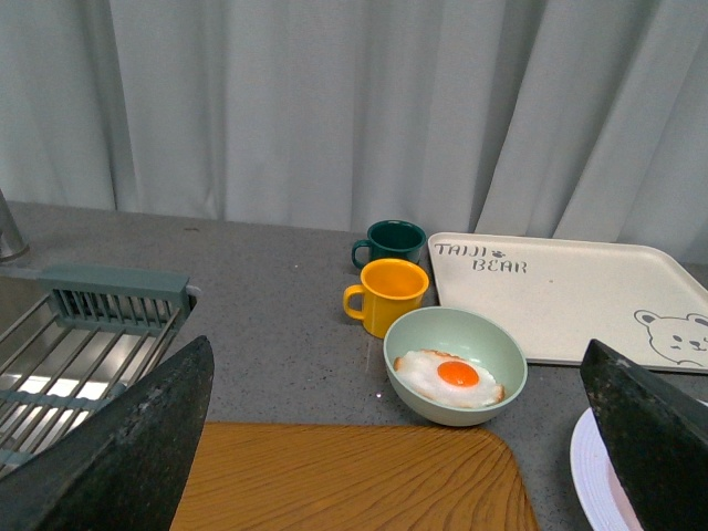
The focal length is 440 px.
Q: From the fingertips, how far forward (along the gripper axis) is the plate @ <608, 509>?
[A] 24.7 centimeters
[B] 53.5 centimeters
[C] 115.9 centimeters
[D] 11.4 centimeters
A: [D] 11.4 centimeters
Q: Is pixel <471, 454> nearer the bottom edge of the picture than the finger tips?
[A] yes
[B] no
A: [A] yes
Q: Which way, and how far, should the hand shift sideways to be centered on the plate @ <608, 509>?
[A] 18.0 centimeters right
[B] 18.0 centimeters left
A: [A] 18.0 centimeters right
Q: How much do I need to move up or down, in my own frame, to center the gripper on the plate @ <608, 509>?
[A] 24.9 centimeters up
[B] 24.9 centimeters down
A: [B] 24.9 centimeters down
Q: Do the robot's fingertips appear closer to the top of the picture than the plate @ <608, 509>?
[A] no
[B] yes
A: [B] yes
